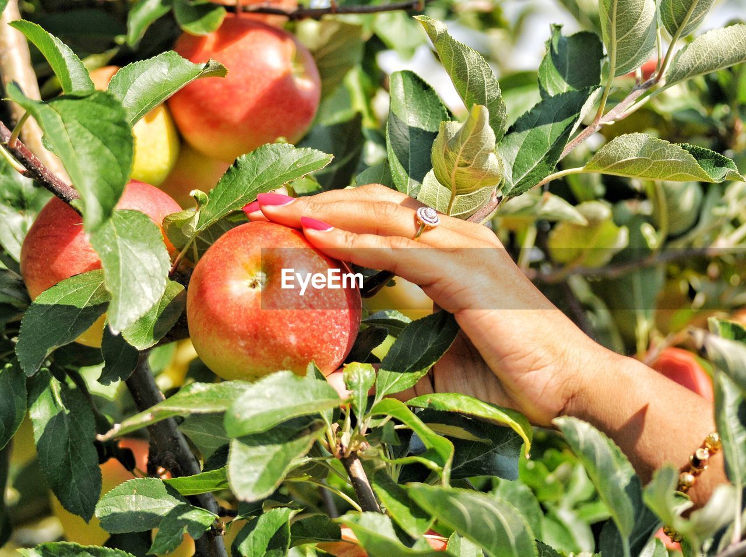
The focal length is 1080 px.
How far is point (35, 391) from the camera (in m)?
0.52
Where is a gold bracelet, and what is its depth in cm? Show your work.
Location: (695, 472)
Opposite edges: (667, 535), (713, 432)
Size in the image = √((713 - 667)² + (535 - 432)²) = 113 px
Actual size ≈ 4.9 cm
Distance = focal length · actual size / size in the image = 1080 · 4.9 / 113 = 46.8 cm
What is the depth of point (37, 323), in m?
0.46
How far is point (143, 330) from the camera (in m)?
0.46
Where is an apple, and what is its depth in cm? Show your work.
Location: (268, 309)
Opposite edges: (189, 280), (356, 334)
Size in the image = √((356 - 189)² + (334 - 280)²) = 176 px
Actual size ≈ 7.5 cm
Distance = focal length · actual size / size in the image = 1080 · 7.5 / 176 = 46.0 cm
